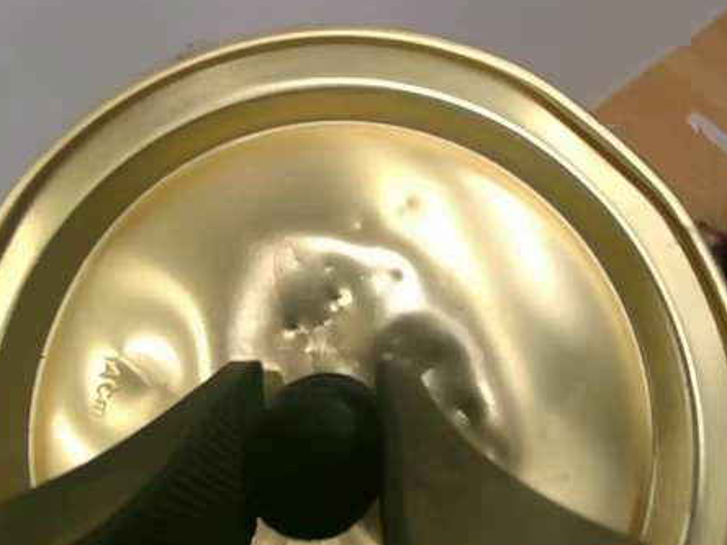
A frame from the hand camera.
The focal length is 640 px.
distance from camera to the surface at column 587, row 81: 48.4 centimeters.
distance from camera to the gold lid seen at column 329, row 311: 14.6 centimeters.
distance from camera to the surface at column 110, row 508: 7.2 centimeters.
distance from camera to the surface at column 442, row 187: 14.3 centimeters.
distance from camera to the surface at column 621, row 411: 13.7 centimeters.
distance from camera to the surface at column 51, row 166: 14.2 centimeters.
